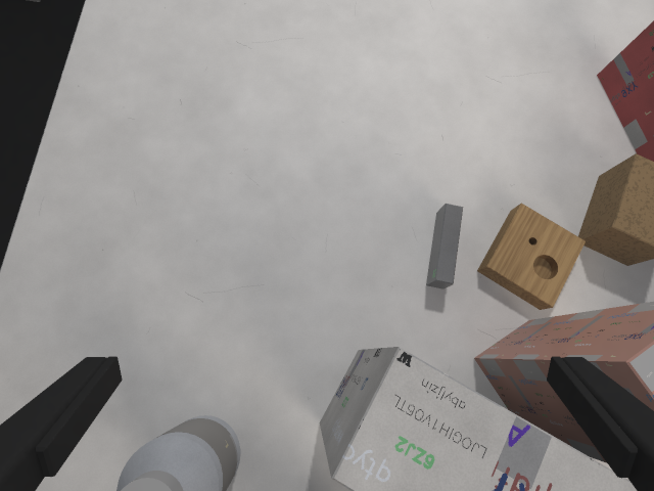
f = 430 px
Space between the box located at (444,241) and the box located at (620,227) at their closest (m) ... 0.106 m
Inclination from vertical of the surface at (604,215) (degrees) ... 0 deg
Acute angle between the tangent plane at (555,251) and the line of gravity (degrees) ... 89 deg
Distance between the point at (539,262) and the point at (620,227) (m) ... 0.061 m
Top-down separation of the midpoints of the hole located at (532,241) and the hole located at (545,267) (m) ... 0.022 m
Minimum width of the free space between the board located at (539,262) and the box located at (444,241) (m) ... 0.025 m
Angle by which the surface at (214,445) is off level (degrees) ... 90 deg
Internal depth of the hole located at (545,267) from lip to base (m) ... 0.009 m
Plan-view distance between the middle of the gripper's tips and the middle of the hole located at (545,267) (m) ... 0.193 m
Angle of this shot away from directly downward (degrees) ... 14 deg
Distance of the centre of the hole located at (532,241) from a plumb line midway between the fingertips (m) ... 0.194 m
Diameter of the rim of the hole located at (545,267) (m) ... 0.020 m
